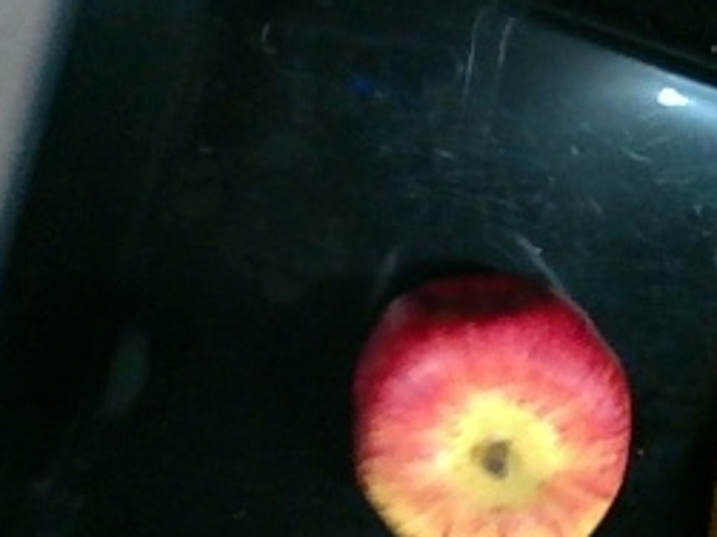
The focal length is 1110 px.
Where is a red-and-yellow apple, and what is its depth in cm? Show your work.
Pixel: (492, 387)
Edges: (355, 421), (629, 421)
Apparent size = 629 - 355 = 274 px
Actual size: about 6.3 cm
Distance from the camera = focal length * actual size / apparent size = 1110 * 6.3 / 274 = 25.5 cm
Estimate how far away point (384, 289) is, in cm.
31.7
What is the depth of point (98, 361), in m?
0.32
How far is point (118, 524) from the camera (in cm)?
32.9
